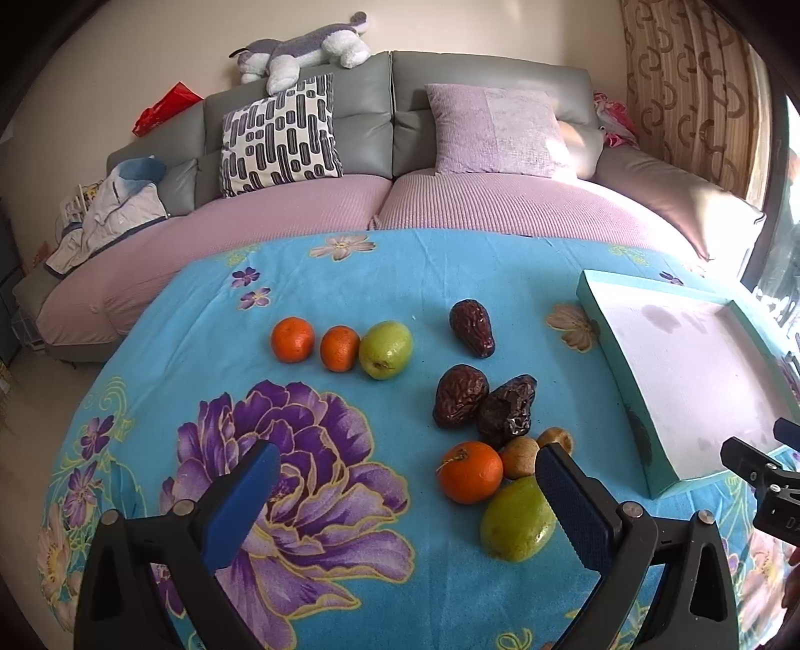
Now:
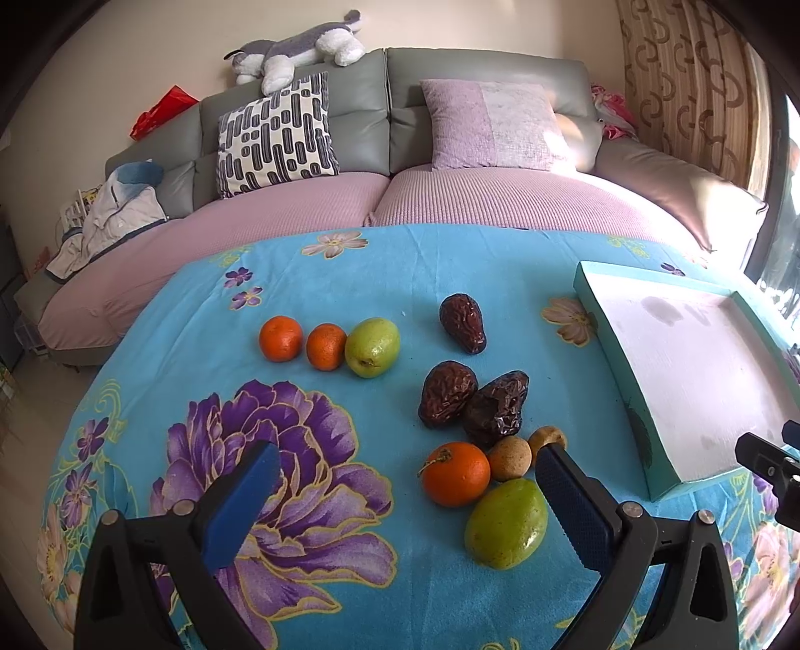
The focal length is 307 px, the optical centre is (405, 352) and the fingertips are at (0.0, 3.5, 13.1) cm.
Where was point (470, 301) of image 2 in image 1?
[480, 307]
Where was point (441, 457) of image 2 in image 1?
[458, 456]
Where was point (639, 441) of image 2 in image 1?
[639, 442]
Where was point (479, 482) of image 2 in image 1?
[493, 479]
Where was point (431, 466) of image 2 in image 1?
[448, 464]
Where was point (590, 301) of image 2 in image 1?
[593, 309]
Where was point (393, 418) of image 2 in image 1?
[408, 419]
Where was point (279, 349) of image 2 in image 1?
[292, 350]
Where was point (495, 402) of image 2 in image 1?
[507, 404]
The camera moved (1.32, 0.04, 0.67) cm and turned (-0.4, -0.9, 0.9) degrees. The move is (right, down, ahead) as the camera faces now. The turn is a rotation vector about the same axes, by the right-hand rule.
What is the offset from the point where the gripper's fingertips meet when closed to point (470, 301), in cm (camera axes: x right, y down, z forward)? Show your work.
Same point in image 1: (480, 307)
Lens distortion: small
Without the rotation = (480, 307) rotated by (0.4, 0.9, -0.9) degrees = (484, 303)
Disparity in x = 484 - 470 = 14 px
Pixels from centre = 484 - 405 = 79 px
Depth = (focal length * move right - pixels from centre * move ahead) / disparity = (307 * 1.32 - 79 * 0.67) / 14 = (405.24 - 52.93) / 14 = 352.31 / 14 = 25.2 cm
Right of the camera ~ 5.5 cm
Down from the camera ~ -4.3 cm
From the fingertips = (right, down, depth) - fingertips = (5.5, -4.3, 25.2) - (0.0, 3.5, 13.1) = (5.5, -7.8, 12.1) cm
If I closed now, would that point be between the fingertips? no
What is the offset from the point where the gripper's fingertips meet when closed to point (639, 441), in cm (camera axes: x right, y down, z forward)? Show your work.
Same point in image 1: (639, 442)
Lens distortion: too large to triangulate
Depth ~ 15.4 cm
Right of the camera ~ 15.5 cm
Down from the camera ~ 5.9 cm
From the fingertips = (right, down, depth) - fingertips = (15.5, 5.9, 15.4) - (0.0, 3.5, 13.1) = (15.5, 2.4, 2.3) cm
If I closed now, would that point be between the fingertips? no
